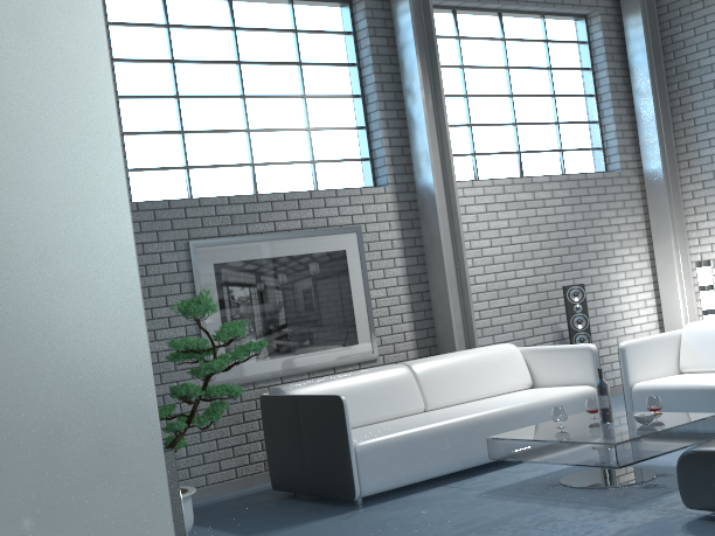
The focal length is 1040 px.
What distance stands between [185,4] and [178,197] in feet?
4.58

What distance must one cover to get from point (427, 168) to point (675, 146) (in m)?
3.12

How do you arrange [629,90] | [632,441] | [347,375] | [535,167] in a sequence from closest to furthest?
[632,441] < [347,375] < [535,167] < [629,90]

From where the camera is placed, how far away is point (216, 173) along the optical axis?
735 cm

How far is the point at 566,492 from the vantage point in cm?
570

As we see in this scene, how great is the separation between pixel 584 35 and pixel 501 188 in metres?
2.09

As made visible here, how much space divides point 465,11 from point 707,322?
3.39m

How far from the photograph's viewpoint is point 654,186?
32.1 feet

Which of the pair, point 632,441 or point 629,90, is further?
point 629,90

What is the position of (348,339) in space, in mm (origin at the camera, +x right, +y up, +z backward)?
(-67, -527, -7658)

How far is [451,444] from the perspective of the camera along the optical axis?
6.33 metres

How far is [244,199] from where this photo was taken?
285 inches

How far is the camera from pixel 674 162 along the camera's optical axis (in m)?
9.84

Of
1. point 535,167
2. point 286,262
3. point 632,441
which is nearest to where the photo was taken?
point 632,441

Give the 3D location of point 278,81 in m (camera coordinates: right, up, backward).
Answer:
(-0.59, 1.39, -7.77)

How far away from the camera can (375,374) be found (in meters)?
6.87

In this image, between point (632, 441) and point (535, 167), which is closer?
point (632, 441)

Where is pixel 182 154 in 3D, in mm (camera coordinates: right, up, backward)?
(-1221, 792, -7194)

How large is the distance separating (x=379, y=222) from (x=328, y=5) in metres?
1.75

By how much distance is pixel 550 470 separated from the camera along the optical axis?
637 cm

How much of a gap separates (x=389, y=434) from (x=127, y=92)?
115 inches

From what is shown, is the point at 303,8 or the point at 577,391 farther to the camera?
the point at 303,8

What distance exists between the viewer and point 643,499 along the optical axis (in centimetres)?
533
